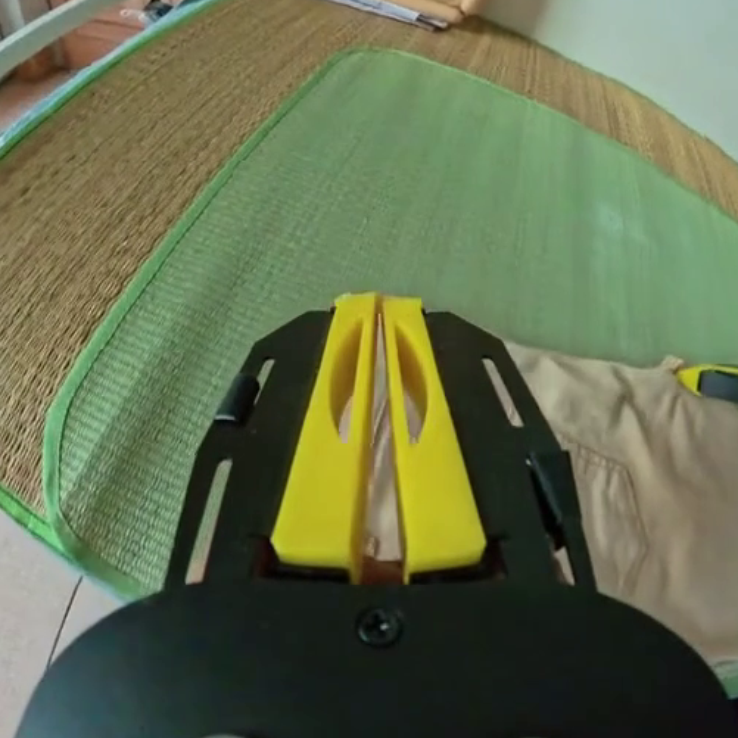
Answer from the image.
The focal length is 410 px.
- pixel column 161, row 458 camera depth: 32 centimeters.
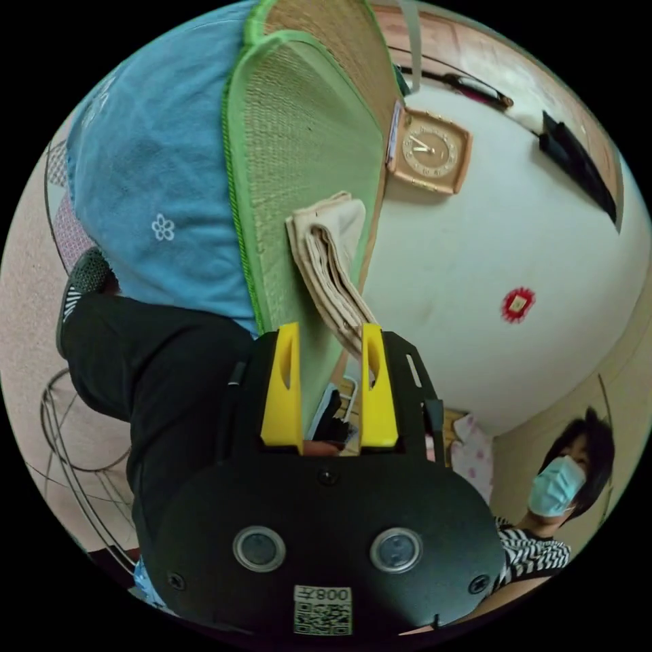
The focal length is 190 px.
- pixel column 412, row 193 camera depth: 96 centimeters.
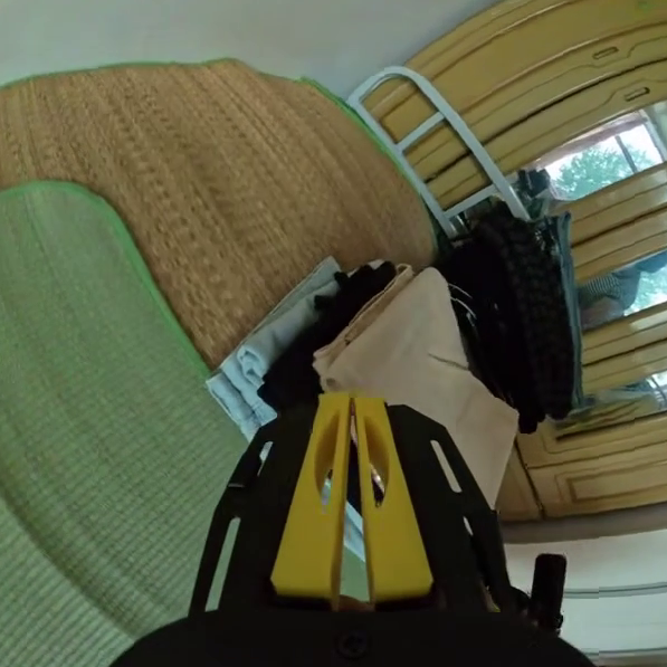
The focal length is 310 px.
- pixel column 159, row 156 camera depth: 44 centimeters.
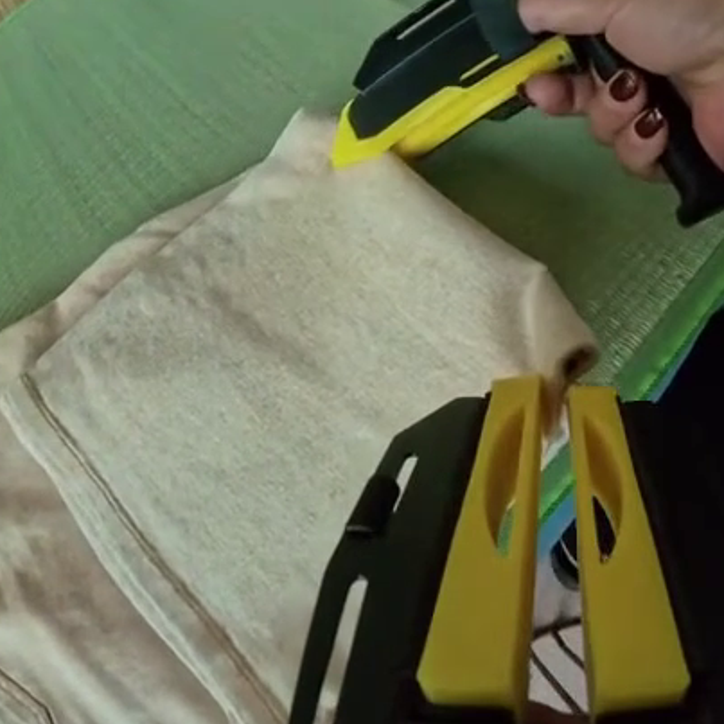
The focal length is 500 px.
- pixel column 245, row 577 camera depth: 31 centimeters.
